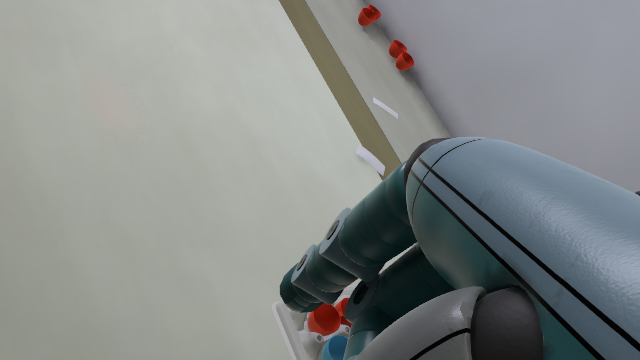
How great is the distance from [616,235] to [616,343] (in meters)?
0.018

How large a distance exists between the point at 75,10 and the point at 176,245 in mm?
299

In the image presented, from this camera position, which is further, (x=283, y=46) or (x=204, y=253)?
(x=283, y=46)

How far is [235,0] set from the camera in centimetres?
84.2

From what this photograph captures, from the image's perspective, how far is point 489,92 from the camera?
36.99 inches

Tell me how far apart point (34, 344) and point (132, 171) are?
188 mm

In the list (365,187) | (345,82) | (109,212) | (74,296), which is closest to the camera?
(74,296)

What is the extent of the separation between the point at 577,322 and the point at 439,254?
0.142 feet

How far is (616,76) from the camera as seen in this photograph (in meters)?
0.804

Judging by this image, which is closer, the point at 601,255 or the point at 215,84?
the point at 601,255

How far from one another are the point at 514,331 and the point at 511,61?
2.939 feet

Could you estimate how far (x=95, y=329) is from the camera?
0.438 meters

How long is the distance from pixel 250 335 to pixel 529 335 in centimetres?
45.9

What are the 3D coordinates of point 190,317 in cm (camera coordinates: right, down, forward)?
(-10.9, 11.6, 49.1)

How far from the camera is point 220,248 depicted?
1.818 ft

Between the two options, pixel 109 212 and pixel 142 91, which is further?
pixel 142 91

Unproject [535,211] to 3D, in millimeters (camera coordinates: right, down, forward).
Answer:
(35, 5, 94)

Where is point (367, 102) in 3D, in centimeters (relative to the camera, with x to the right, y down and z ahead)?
(7.3, -11.9, 89.6)

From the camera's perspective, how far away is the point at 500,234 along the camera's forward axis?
9.7cm

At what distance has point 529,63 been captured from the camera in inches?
35.07

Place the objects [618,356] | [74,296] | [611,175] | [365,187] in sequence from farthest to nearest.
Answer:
1. [611,175]
2. [365,187]
3. [74,296]
4. [618,356]

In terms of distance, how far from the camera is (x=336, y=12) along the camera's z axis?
1.023 metres

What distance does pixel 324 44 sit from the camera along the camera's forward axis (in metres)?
0.928
